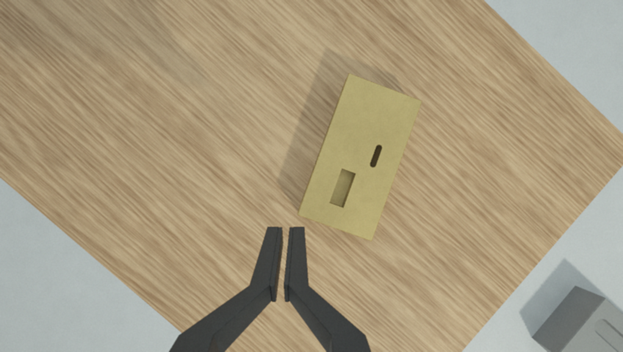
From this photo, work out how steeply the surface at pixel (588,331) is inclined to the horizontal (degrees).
0
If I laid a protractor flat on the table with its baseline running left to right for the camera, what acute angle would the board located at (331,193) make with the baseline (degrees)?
70
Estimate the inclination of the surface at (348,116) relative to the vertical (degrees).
90
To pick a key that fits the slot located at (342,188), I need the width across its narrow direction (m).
0.01
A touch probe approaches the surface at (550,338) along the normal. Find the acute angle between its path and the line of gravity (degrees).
90
